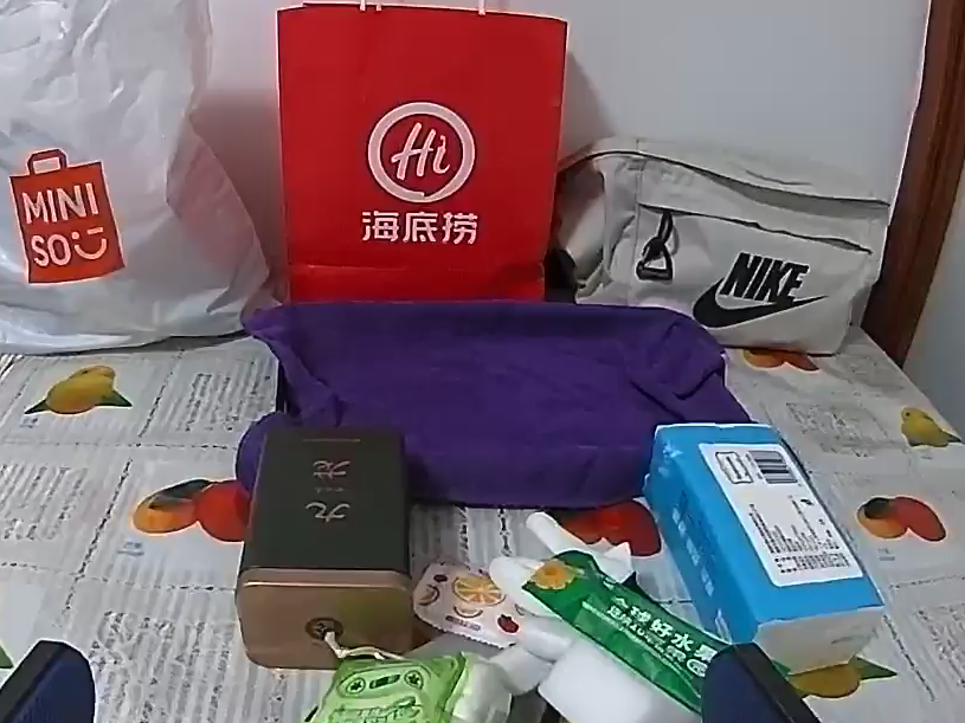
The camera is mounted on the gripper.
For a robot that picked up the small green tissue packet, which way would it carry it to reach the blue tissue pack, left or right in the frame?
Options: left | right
right
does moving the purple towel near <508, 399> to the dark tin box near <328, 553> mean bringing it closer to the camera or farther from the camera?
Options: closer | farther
closer
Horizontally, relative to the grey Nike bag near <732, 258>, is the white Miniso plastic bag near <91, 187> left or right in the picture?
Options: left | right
left
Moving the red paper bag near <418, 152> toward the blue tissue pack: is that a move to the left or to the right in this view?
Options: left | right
right
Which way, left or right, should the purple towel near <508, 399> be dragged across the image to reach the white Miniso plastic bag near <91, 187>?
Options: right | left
left
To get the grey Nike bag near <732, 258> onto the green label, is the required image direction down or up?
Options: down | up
down
